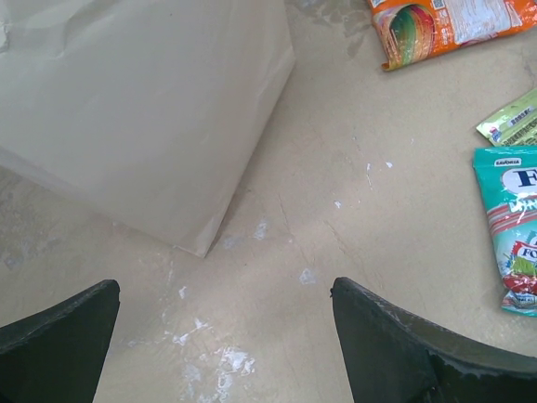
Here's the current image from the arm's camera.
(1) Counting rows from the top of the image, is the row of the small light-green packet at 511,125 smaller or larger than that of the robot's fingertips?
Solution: smaller
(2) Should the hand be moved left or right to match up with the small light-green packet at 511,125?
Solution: right
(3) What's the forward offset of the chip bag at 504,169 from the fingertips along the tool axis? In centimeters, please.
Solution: 20.1 cm
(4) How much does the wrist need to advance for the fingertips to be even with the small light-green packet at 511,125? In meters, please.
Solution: 0.247 m
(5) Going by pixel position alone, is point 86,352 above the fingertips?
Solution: no
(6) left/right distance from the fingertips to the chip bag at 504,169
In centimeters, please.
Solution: right 27.2 cm
